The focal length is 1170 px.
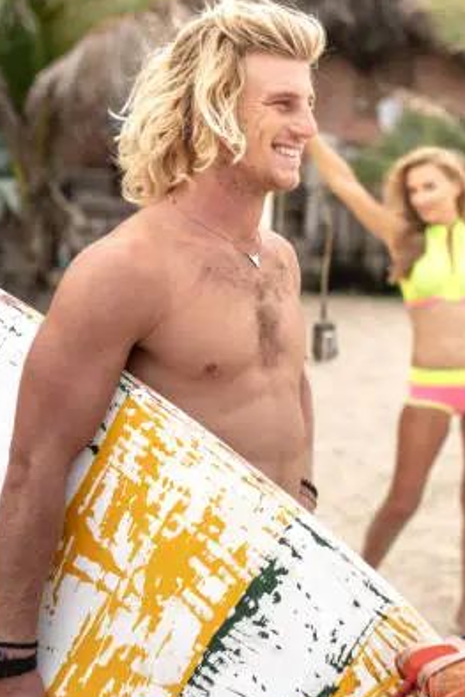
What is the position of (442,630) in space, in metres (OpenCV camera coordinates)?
(0.74, 0.99, 4.10)

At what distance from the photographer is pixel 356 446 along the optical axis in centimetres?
701

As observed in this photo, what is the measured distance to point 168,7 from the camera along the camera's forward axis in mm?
10254

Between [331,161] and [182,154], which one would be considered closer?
[182,154]

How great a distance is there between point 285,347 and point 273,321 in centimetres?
6

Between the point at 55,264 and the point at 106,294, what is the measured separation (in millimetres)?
10626

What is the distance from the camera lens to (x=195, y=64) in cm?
176

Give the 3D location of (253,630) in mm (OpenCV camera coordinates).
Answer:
(29, 391, 1625)

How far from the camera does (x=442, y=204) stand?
12.9ft

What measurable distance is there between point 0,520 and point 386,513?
2.53 m

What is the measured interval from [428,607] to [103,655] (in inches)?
114

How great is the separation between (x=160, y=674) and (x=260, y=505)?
10.7 inches

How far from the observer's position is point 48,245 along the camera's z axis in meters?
11.9

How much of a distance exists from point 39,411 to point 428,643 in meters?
0.63

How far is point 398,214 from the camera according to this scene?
13.3 ft

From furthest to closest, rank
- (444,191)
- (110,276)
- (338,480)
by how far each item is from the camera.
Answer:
1. (338,480)
2. (444,191)
3. (110,276)

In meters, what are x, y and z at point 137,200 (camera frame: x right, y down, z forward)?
(-0.15, -0.24, 1.89)

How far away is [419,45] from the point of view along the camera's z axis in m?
16.2

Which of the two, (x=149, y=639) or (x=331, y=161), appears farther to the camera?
(x=331, y=161)

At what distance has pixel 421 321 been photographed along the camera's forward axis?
13.1 feet

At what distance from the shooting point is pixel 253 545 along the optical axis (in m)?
1.64

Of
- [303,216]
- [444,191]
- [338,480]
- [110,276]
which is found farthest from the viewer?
[303,216]

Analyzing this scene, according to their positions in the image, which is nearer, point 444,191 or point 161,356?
point 161,356
